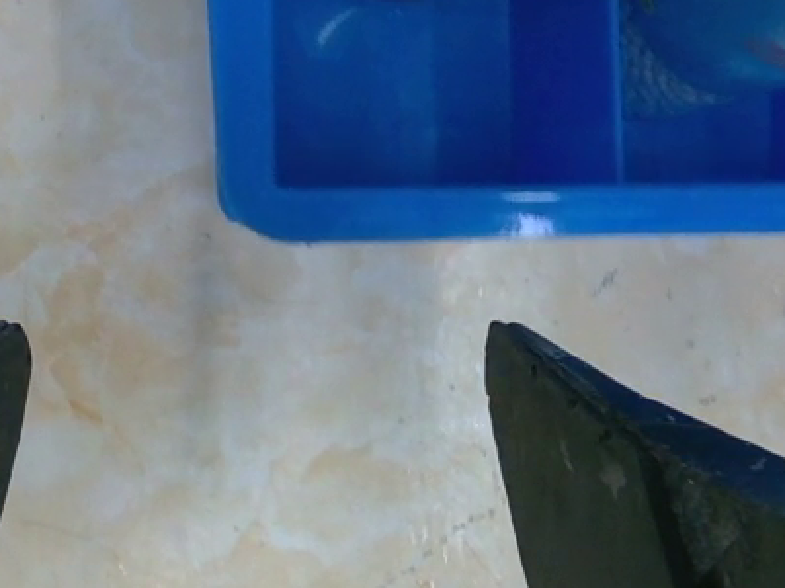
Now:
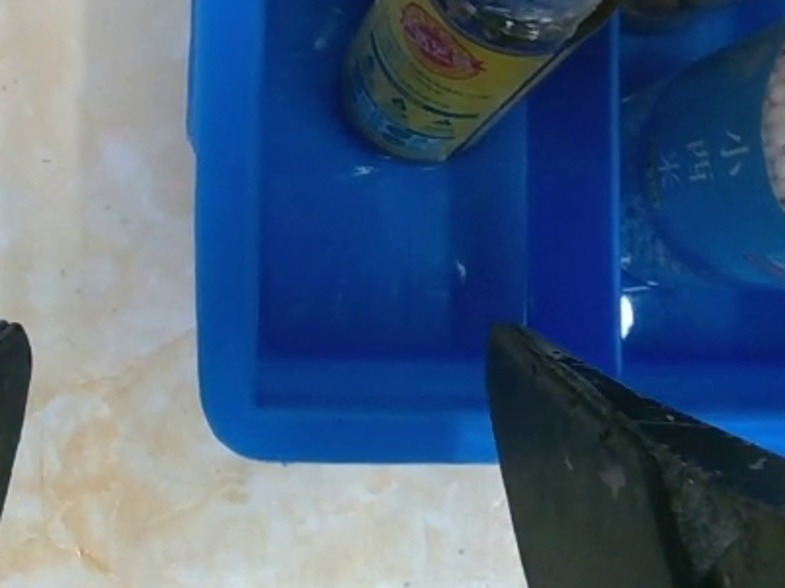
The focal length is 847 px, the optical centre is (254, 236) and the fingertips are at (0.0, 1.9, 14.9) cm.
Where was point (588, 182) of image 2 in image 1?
out of view
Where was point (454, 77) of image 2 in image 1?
out of view
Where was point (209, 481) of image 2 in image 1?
[201, 325]
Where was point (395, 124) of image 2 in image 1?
out of view
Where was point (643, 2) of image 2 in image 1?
out of view
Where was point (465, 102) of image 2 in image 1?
out of view
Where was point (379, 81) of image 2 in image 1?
out of view
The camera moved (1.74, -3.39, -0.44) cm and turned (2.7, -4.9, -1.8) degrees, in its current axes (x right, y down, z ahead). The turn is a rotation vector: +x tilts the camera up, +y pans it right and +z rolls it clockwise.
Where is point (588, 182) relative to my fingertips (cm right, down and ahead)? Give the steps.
In image 1: out of view, so can't triangulate
Depth by eye ≈ 20.1 cm
Right of the camera = (x - centre x) · depth / focal length = (588 - 254) · 20.1 / 847 = 7.9 cm
Down from the camera = (y - centre y) · depth / focal length = (182 - 236) · 20.1 / 847 = -1.3 cm
From the fingertips = (right, down, depth) - fingertips = (7.9, -1.3, 20.1) - (0.0, 1.9, 14.9) = (7.9, -3.2, 5.2) cm
Between the fingers? no
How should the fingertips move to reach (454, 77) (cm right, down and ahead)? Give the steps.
In image 1: out of view, so can't triangulate
Depth by eye ≈ 16.2 cm
Right of the camera = (x - centre x) · depth / focal length = (454 - 254) · 16.2 / 847 = 3.8 cm
Down from the camera = (y - centre y) · depth / focal length = (77 - 236) · 16.2 / 847 = -3.0 cm
From the fingertips = (right, down, depth) - fingertips = (3.8, -3.0, 16.2) - (0.0, 1.9, 14.9) = (3.8, -4.9, 1.3) cm
Between the fingers? no
